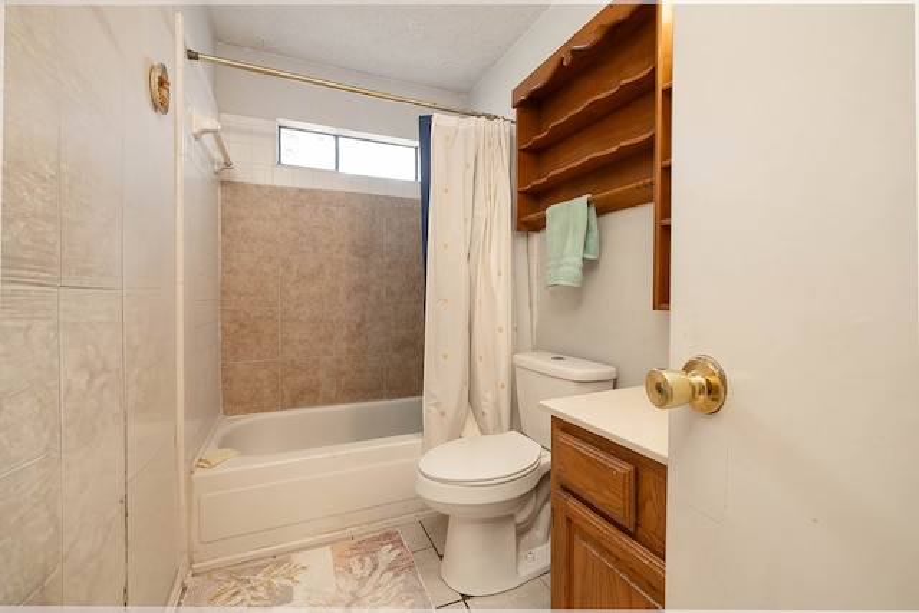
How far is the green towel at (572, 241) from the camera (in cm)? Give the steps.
Endpoints: (573, 198), (574, 288)
Physical size ≈ 35.1 cm
Apparent size = √((574 − 573)² + (288 − 198)²) = 90 px
Focal length ≈ 370 px
Distance from the camera = focal length × physical size / apparent size = 370 × 35.1 / 90 = 144.3 cm
